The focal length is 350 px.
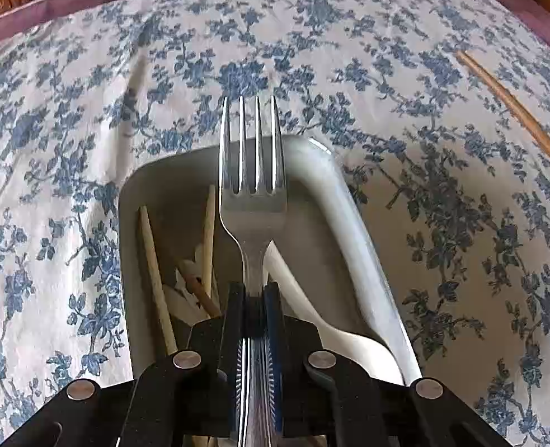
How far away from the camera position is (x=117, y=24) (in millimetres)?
372

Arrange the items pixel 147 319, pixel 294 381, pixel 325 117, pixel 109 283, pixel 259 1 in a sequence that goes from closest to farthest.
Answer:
pixel 294 381
pixel 147 319
pixel 109 283
pixel 325 117
pixel 259 1

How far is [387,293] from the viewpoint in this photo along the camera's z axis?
14.9cm

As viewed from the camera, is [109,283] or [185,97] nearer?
[109,283]

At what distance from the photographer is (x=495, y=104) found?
0.307 meters

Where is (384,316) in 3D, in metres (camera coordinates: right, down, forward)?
(0.053, 0.046, 0.157)

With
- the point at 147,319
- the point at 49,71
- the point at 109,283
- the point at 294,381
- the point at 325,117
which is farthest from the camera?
the point at 49,71

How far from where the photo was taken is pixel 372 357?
16.3cm

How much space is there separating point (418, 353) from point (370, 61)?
0.288m

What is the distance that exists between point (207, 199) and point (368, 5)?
1.282 ft

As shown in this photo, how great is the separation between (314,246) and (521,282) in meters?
0.164

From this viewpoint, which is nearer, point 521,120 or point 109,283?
point 109,283

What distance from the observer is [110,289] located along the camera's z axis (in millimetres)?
202

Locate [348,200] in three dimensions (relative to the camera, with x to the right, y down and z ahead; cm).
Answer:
(3.8, -1.2, 17.6)

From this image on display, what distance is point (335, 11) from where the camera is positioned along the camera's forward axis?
1.270ft

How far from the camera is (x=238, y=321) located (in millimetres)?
98

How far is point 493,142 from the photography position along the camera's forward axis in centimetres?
27.7

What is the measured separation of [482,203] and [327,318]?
16.0 centimetres

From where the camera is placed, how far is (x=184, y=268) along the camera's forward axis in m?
0.197

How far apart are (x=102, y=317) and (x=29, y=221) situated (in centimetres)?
10.8

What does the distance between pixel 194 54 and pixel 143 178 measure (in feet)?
0.692

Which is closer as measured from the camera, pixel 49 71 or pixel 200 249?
pixel 200 249

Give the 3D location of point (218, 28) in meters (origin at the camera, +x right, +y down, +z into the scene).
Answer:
(-0.064, -0.229, 0.356)
